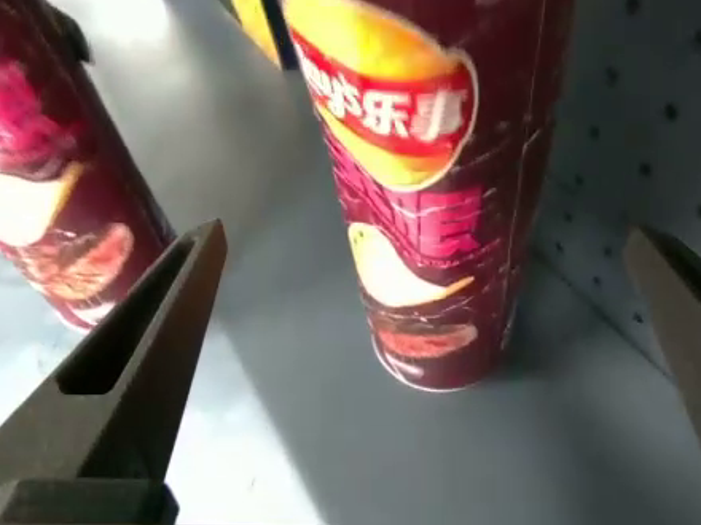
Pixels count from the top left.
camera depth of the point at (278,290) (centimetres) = 28.8
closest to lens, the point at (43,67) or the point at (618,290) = point at (43,67)
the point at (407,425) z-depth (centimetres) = 23.9
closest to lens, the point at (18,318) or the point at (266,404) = point at (266,404)
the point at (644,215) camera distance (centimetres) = 18.6
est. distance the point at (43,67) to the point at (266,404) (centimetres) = 16.6
